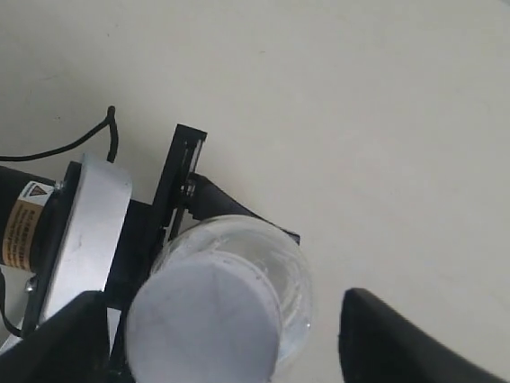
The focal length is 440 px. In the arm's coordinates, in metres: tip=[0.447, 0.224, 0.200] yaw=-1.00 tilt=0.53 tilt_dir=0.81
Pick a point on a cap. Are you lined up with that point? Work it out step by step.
Cap: pixel (204, 335)
Going straight down, the gripper lands at: (226, 323)
Gap right in the image ≈ -0.003 m
Gap up in the image ≈ -0.001 m
Image right, in the arm's axes = (cos(yaw), sin(yaw)) = (cos(-1.00), sin(-1.00)) = (0.540, -0.841)
Image up, in the arm's axes = (-sin(yaw), cos(yaw)) = (0.841, 0.540)
Move = gap right × image right + gap up × image up = -0.003 × (0.540, -0.841) + (-0.001) × (0.841, 0.540) = (-0.002, 0.002) m
Goal = tip + move = (0.447, 0.224) + (-0.002, 0.002) = (0.445, 0.226) m
Length of the move = √((-0.002)² + 0.002²) = 0.003 m
Lined up (within 0.02 m)? 0.003 < 0.02, so yes
